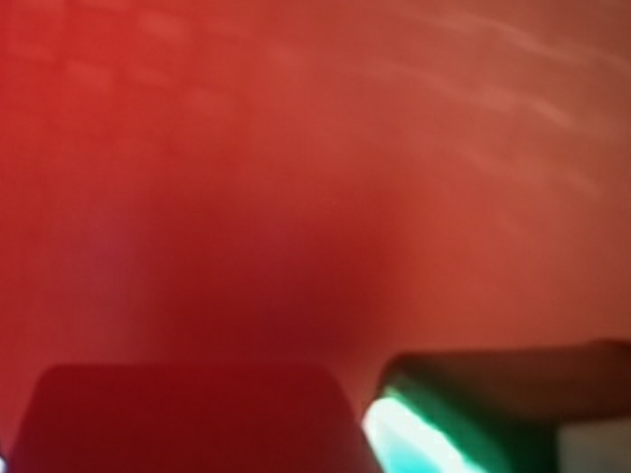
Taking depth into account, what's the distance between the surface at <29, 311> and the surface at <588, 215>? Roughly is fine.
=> roughly 4 inches
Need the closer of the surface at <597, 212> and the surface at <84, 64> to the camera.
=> The surface at <84, 64> is the nearer one.
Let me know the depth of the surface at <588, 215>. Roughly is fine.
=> About 4 inches from the camera.
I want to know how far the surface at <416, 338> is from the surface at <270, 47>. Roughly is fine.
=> Best guess: 2 inches.
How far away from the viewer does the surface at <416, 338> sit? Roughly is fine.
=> It's 4 inches away.
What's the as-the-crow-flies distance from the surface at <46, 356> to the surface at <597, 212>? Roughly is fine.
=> Just about 4 inches.
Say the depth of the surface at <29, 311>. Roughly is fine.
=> The surface at <29, 311> sits about 4 inches away.
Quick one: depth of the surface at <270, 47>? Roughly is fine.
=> Looks like 3 inches.
